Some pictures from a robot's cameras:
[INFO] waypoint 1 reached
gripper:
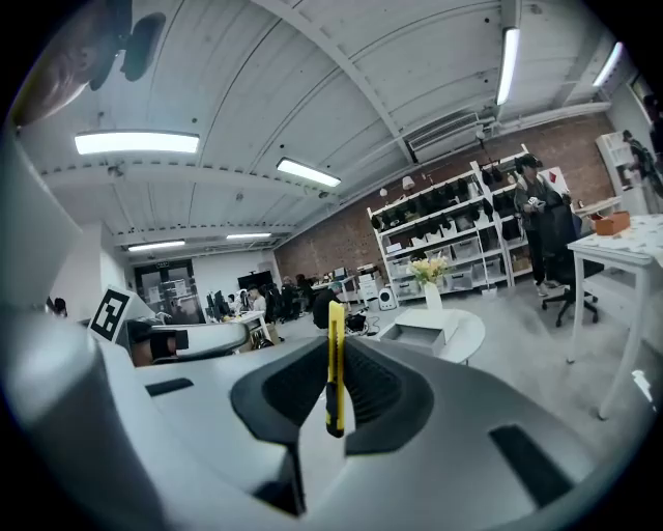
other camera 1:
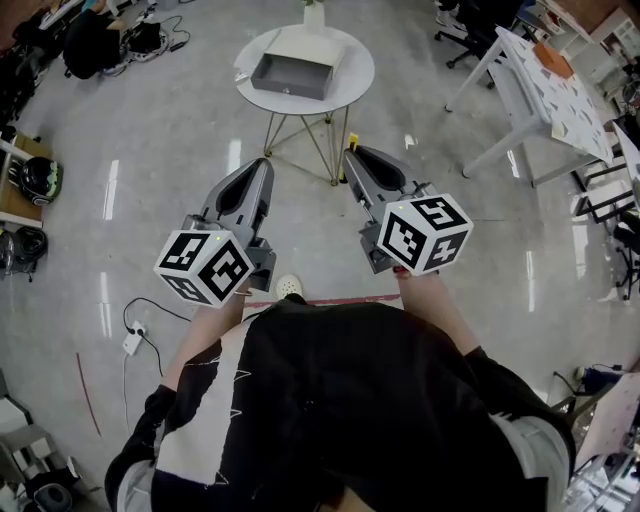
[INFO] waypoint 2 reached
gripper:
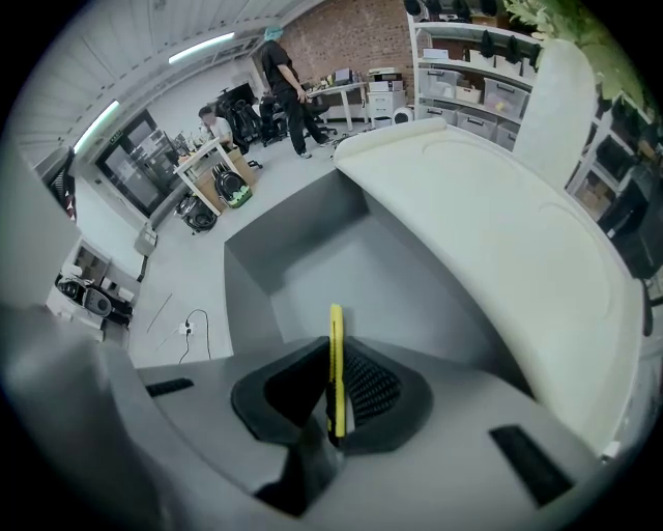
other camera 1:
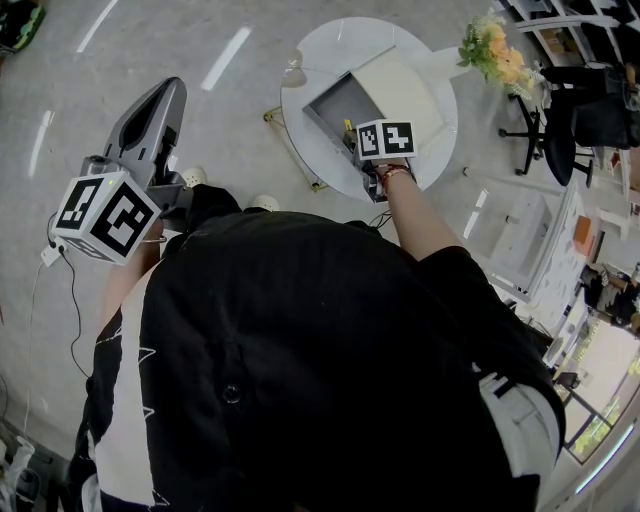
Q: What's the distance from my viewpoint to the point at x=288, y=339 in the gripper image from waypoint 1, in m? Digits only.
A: 2.76
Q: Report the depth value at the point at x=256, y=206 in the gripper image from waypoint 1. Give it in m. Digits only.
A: 3.18
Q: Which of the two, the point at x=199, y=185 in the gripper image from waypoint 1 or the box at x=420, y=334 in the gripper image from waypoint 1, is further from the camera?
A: point at x=199, y=185 in the gripper image from waypoint 1
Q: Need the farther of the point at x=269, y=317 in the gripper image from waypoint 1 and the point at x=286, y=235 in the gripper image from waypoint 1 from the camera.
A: point at x=286, y=235 in the gripper image from waypoint 1
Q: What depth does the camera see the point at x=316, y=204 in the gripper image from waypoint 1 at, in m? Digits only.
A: 4.16
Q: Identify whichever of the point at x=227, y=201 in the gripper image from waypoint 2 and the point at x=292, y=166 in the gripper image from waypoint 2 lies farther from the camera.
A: point at x=292, y=166 in the gripper image from waypoint 2
